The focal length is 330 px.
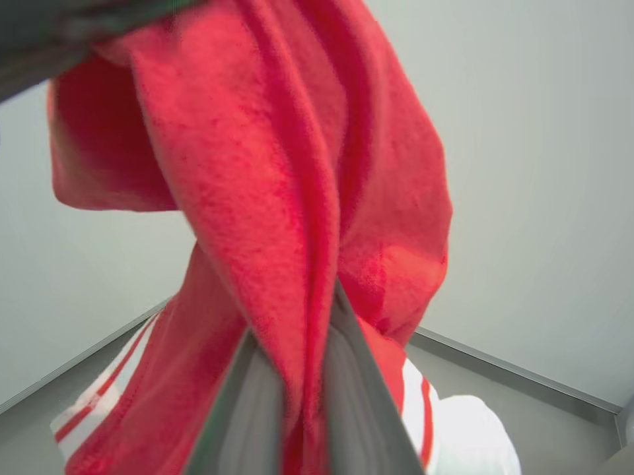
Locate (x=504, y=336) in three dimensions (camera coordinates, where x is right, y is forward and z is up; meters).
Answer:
(0.360, 0.650, -0.190)

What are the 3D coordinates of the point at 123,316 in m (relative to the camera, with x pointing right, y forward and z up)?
(-0.406, 0.650, -0.166)

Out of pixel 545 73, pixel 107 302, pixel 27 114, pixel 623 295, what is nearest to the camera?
pixel 27 114

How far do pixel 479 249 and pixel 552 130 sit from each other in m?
0.22

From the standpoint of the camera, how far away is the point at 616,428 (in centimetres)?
63.9

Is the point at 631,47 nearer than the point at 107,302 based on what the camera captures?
Yes

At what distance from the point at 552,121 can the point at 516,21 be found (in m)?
0.15

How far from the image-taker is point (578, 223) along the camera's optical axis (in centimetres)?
52.4

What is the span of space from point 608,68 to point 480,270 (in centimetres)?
35.1

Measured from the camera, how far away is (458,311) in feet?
2.22

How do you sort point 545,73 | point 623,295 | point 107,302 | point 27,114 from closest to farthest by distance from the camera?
point 27,114 → point 545,73 → point 623,295 → point 107,302

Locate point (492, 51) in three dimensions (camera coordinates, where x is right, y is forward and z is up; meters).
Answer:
(0.257, 0.486, 0.274)

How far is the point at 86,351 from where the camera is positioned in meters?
0.60

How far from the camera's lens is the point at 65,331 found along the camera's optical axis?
0.55 meters

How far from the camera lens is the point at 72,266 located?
1.733 feet

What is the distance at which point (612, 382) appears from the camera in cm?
58.7

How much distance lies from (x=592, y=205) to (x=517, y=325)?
0.25 m

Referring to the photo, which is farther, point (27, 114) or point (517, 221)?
point (517, 221)

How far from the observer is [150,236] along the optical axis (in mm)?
652

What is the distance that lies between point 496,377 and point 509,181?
1.449ft

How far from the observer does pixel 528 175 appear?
20.90 inches

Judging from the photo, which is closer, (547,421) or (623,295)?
(623,295)

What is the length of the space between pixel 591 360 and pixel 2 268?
974mm
